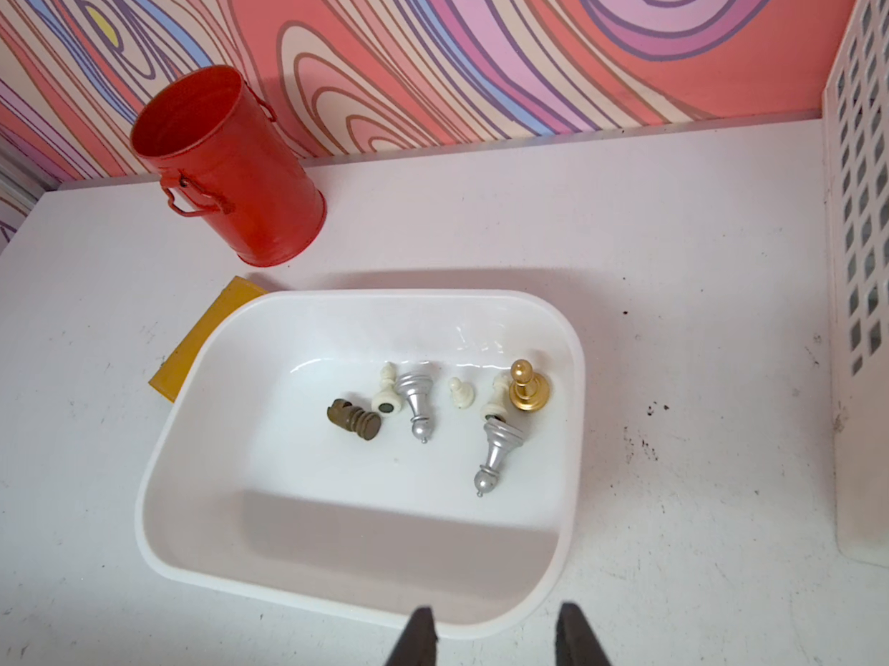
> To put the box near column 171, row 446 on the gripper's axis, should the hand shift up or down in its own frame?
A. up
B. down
B.
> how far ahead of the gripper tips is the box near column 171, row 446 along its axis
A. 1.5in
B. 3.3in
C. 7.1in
C.
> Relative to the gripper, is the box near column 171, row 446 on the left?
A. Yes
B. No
A.
